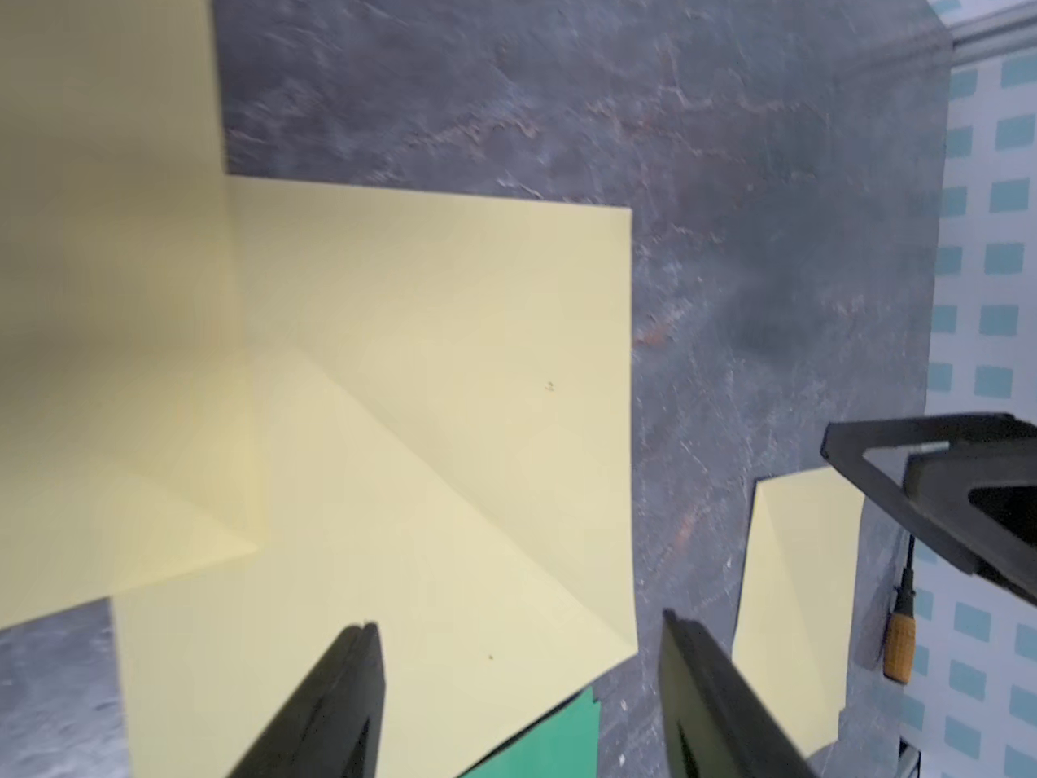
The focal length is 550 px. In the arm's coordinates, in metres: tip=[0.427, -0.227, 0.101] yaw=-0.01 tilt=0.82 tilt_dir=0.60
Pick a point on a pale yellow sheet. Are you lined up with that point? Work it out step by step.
Pale yellow sheet: pixel (801, 551)
Spot straight below the gripper: (326, 531)
Gap right in the picture ≈ 0.331 m
Gap up in the picture ≈ -0.090 m
Picture right, in the arm's axes = (cos(yaw), sin(yaw)) = (cos(-0.01), sin(-0.01)) = (1.000, -0.010)
Picture up, in the arm's axes = (-sin(yaw), cos(yaw)) = (0.010, 1.000)
Move = gap right × picture right + gap up × picture up = 0.331 × (1.000, -0.010) + (-0.090) × (0.010, 1.000) = (0.330, -0.093) m
Goal = tip + move = (0.427, -0.227) + (0.330, -0.093) = (0.757, -0.320) m
Distance to move = √(0.330² + (-0.093)²) = 0.343 m
Lined up (within 0.02 m)? 0.343 ≥ 0.02, so no
